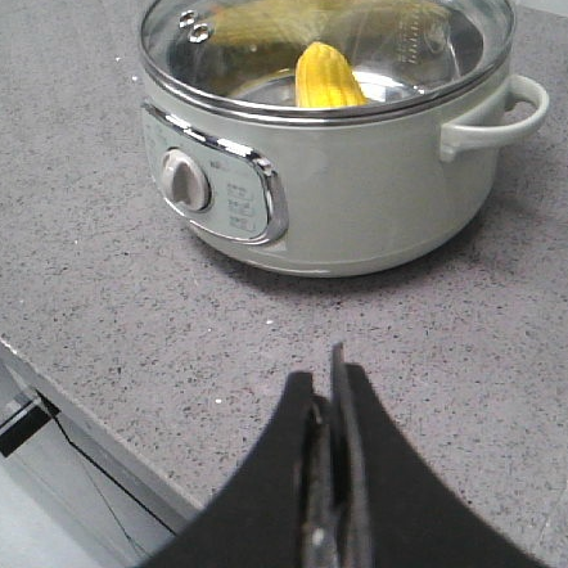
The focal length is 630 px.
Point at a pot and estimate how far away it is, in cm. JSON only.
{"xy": [312, 192], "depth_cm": 35.3}
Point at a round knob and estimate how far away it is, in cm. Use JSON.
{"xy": [184, 183], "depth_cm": 37.8}
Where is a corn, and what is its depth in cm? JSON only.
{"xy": [324, 79], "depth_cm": 44.1}
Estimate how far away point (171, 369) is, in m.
0.384
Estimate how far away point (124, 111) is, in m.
0.599
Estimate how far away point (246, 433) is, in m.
0.351
